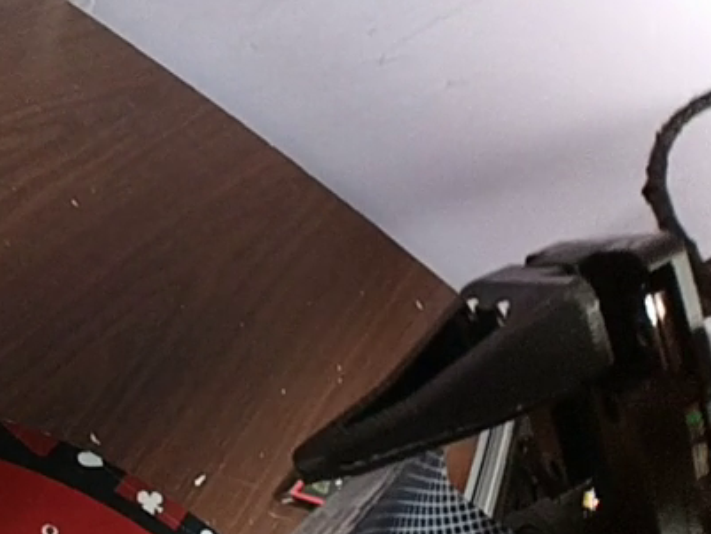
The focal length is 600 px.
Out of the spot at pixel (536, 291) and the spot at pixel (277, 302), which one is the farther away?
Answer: the spot at pixel (277, 302)
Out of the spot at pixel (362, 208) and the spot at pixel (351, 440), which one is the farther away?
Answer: the spot at pixel (362, 208)
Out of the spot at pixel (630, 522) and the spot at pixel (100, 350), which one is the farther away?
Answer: the spot at pixel (100, 350)
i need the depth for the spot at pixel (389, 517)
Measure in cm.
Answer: around 12.0 centimeters
